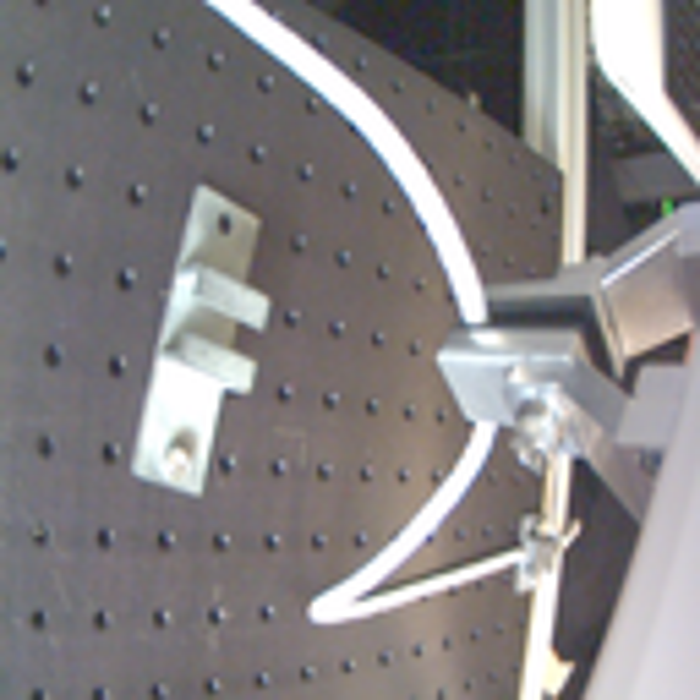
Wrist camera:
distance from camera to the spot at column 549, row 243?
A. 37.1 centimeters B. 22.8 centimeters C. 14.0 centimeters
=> A
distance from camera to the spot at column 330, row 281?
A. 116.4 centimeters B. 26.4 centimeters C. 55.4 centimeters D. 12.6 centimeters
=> B
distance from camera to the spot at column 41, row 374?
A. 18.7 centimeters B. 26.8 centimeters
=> A
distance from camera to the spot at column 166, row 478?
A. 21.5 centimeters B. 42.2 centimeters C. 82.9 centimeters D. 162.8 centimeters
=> A
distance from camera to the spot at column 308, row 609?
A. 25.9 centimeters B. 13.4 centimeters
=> A
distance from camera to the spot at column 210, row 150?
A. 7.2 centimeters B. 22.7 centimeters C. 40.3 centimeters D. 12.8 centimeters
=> B
